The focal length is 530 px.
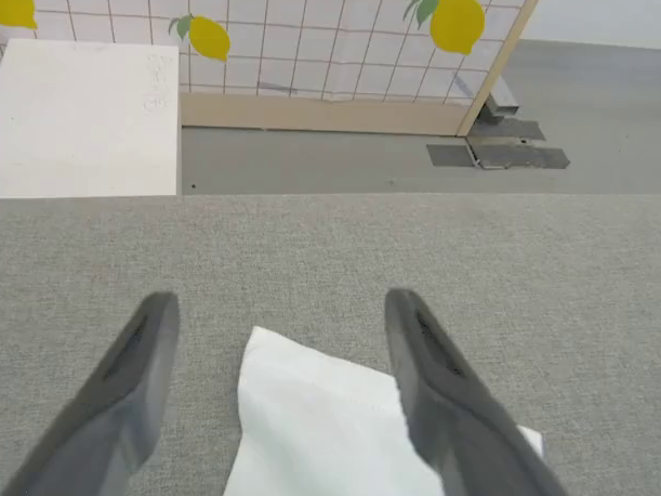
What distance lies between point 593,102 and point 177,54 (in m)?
0.793

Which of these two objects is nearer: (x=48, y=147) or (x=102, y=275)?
(x=102, y=275)

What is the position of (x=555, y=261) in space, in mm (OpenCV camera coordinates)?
(124, 8, 312)

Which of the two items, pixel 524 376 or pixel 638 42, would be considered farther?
pixel 638 42

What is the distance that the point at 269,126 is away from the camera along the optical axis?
33.54 inches

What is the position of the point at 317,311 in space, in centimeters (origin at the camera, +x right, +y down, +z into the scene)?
(-0.7, 3.0, 25.7)

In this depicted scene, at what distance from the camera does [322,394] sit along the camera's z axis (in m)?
0.216

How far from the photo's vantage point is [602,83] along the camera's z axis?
112.3 cm

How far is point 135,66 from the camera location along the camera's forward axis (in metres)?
0.673

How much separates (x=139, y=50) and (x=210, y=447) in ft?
2.088

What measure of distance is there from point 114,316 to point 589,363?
0.741 ft

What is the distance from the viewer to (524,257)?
1.021 feet

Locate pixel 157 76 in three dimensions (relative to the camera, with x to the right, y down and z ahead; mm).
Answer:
(-224, -222, 668)

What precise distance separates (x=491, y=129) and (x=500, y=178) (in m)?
0.116

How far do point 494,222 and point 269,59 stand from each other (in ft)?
1.726

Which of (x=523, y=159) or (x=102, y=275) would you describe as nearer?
(x=102, y=275)

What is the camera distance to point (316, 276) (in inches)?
10.73

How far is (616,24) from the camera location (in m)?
1.048

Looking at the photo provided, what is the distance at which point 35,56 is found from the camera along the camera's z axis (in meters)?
0.649

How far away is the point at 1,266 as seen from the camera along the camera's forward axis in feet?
0.777

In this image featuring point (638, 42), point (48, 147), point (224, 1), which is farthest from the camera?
point (638, 42)

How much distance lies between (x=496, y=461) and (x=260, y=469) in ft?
0.463

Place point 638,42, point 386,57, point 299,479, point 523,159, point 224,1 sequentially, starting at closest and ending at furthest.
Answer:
point 299,479 → point 224,1 → point 386,57 → point 523,159 → point 638,42
